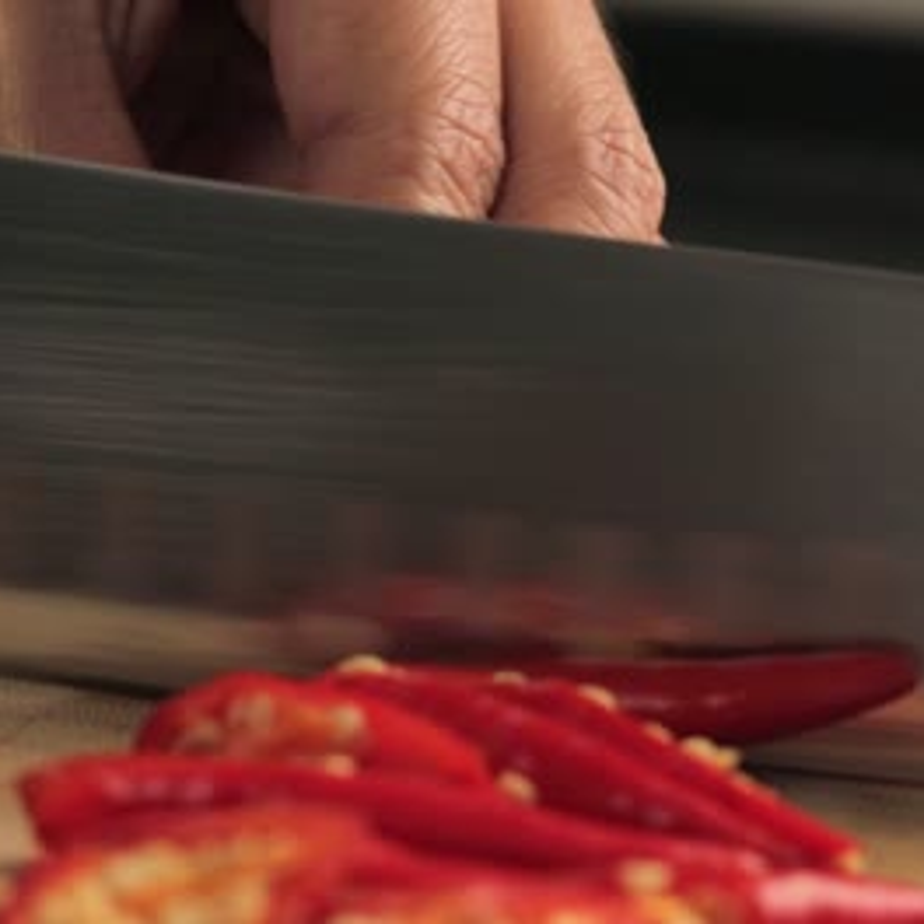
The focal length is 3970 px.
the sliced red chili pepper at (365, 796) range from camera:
35 cm.
